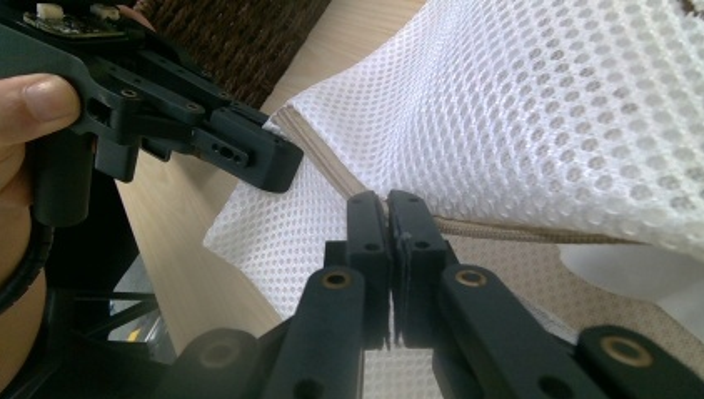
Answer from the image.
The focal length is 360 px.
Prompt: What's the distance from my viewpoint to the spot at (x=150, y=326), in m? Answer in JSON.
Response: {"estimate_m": 1.538}

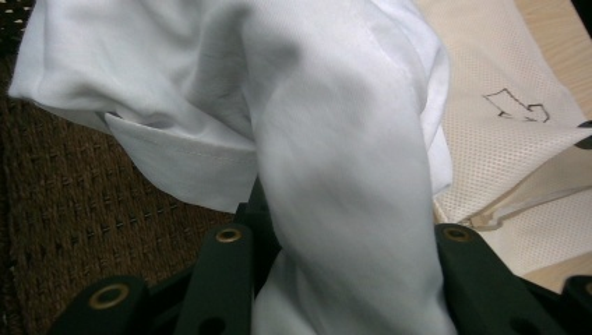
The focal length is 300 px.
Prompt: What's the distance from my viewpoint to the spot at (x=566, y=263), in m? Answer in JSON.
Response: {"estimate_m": 0.375}

